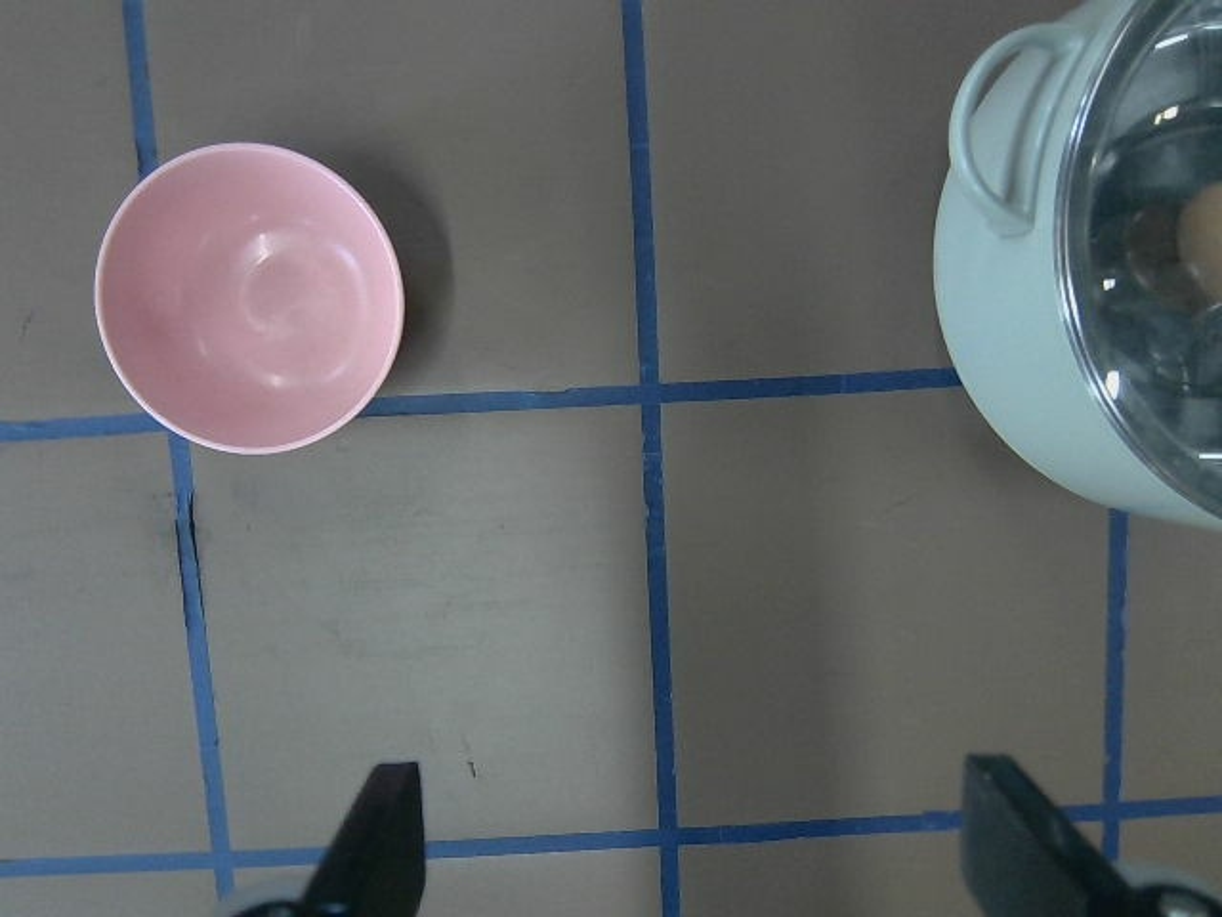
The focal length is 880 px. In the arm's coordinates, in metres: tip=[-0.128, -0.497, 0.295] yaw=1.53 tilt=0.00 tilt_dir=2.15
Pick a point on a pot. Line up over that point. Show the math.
Pot: pixel (1079, 211)
Going straight down, the gripper lands at: (639, 514)
Offset right in the image ~ 0.150 m
Offset up in the image ~ 0.128 m
Image right, in the arm's axes = (cos(yaw), sin(yaw)) = (cos(1.53), sin(1.53)) = (0.041, 0.999)
Image up, in the arm's axes = (-sin(yaw), cos(yaw)) = (-0.999, 0.041)
Move = offset right * image right + offset up * image up = 0.150 * (0.041, 0.999) + 0.128 * (-0.999, 0.041) = (-0.122, 0.155) m
Goal = tip + move = (-0.128, -0.497) + (-0.122, 0.155) = (-0.250, -0.342) m
Length of the move = sqrt((-0.122)**2 + 0.155**2) = 0.197 m
Lined up before moving (within 0.02 m)? 0.197 >= 0.02, so no
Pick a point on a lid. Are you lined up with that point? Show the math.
Lid: pixel (1138, 228)
Going straight down, the gripper lands at: (639, 514)
Offset right in the image ~ 0.226 m
Offset up in the image ~ 0.136 m
Image right, in the arm's axes = (cos(yaw), sin(yaw)) = (cos(1.53), sin(1.53)) = (0.041, 0.999)
Image up, in the arm's axes = (-sin(yaw), cos(yaw)) = (-0.999, 0.041)
Move = offset right * image right + offset up * image up = 0.226 * (0.041, 0.999) + 0.136 * (-0.999, 0.041) = (-0.127, 0.231) m
Goal = tip + move = (-0.128, -0.497) + (-0.127, 0.231) = (-0.255, -0.266) m
Length of the move = sqrt((-0.127)**2 + 0.231**2) = 0.264 m
Lined up (within 0.02 m)? 0.264 >= 0.02, so no
